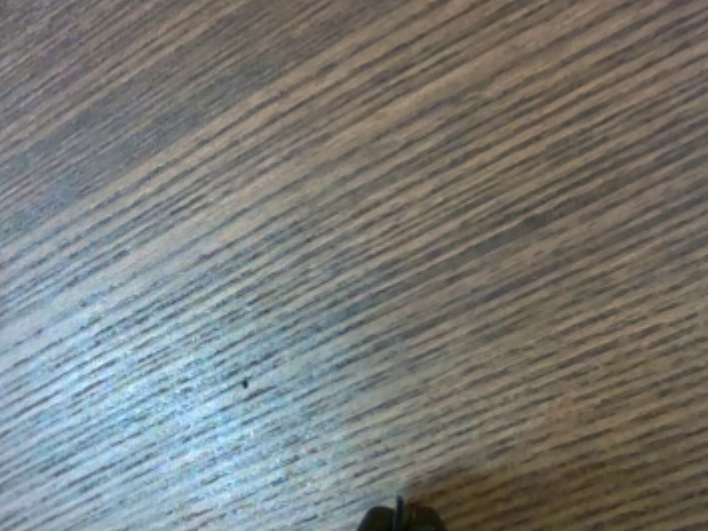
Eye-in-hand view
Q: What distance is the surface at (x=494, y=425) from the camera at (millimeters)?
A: 101
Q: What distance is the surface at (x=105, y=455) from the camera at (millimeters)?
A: 122
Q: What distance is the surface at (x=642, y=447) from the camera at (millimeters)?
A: 93
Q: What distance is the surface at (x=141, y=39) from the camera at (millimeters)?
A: 124
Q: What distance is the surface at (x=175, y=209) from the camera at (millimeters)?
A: 121
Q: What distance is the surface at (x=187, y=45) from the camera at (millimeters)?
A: 121
